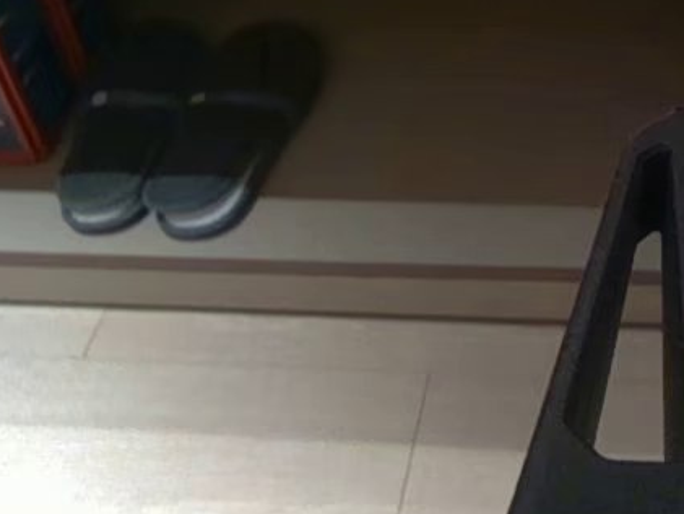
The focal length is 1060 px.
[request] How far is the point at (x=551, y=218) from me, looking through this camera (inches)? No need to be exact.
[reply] 36
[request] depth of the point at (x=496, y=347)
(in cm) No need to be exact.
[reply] 92
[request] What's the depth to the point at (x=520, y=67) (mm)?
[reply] 1054
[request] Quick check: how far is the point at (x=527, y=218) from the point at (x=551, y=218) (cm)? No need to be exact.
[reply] 2
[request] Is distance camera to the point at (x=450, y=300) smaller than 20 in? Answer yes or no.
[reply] No.
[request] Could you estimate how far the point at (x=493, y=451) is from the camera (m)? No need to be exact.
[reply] 0.86
